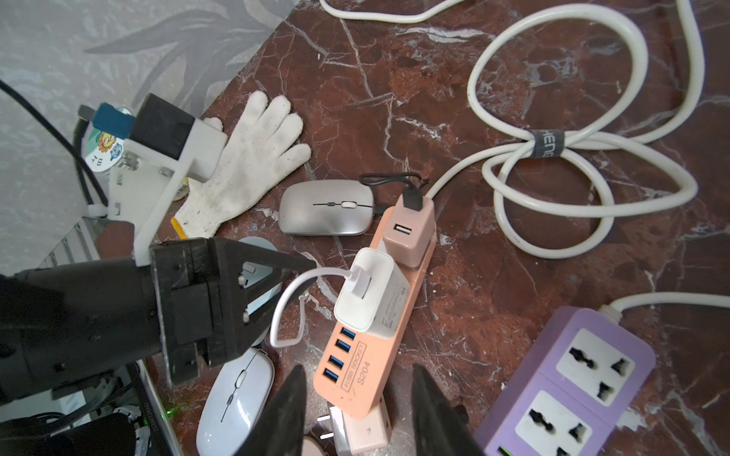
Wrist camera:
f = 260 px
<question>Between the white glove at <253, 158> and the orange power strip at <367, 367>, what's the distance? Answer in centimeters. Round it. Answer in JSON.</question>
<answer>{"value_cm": 27}</answer>
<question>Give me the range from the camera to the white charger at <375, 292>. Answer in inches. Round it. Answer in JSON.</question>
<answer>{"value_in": 6}</answer>
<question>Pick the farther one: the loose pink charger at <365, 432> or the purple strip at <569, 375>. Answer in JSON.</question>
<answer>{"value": "loose pink charger"}</answer>
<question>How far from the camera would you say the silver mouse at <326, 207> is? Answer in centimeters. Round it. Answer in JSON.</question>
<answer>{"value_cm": 26}</answer>
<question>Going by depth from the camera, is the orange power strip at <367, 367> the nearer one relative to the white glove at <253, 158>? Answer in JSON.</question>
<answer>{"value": true}</answer>
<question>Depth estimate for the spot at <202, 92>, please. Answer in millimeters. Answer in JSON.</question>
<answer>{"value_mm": 412}</answer>
